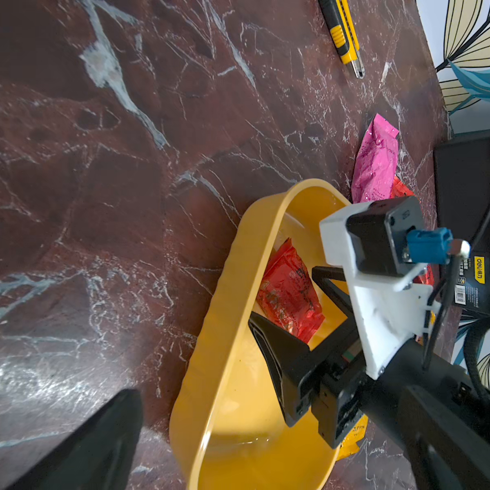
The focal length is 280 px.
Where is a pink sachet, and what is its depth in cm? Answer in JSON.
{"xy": [378, 154], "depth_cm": 34.3}
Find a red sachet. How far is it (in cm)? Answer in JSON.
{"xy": [288, 300], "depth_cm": 25.0}
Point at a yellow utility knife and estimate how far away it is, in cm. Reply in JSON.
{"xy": [337, 27], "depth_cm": 30.2}
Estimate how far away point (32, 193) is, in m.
0.154
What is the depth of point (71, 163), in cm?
16.5
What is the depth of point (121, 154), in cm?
18.2
